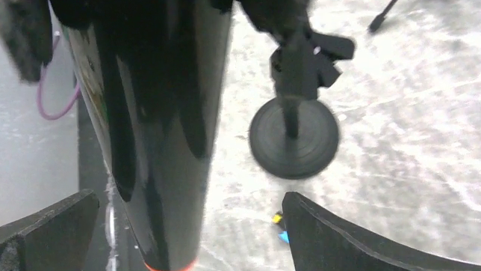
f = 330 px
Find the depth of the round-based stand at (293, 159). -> 39.0 cm.
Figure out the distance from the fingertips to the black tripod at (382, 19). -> 39.6 cm.
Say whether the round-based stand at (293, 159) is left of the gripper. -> No.
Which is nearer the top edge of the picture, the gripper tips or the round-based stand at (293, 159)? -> The round-based stand at (293, 159).
